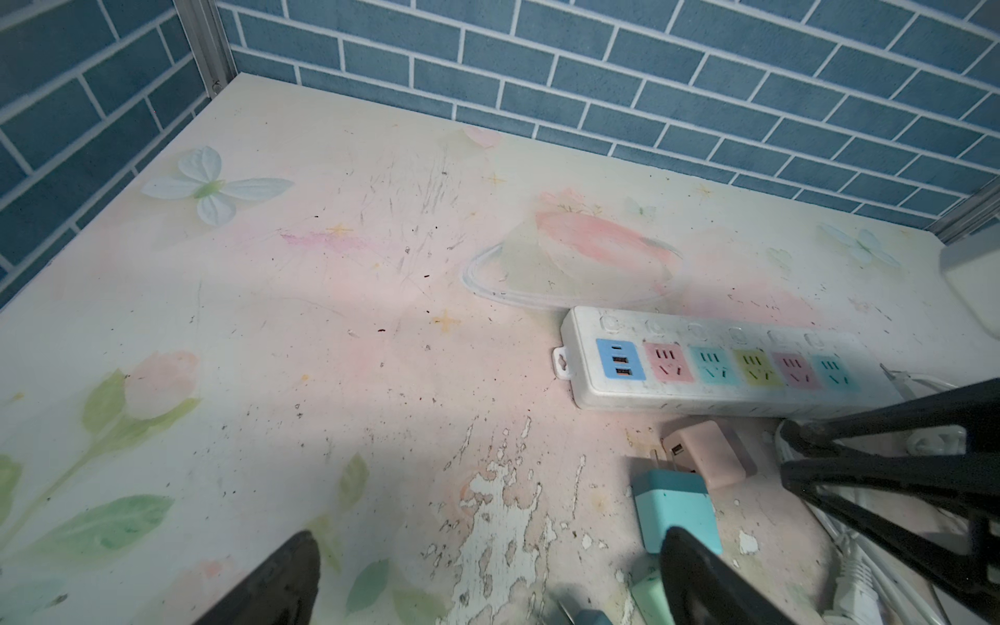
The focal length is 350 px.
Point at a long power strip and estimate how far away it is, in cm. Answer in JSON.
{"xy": [675, 329], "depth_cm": 30.5}
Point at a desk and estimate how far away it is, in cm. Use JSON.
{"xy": [271, 324], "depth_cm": 26.4}
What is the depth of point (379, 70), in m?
0.466
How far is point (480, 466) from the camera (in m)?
0.235
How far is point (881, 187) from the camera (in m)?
0.582
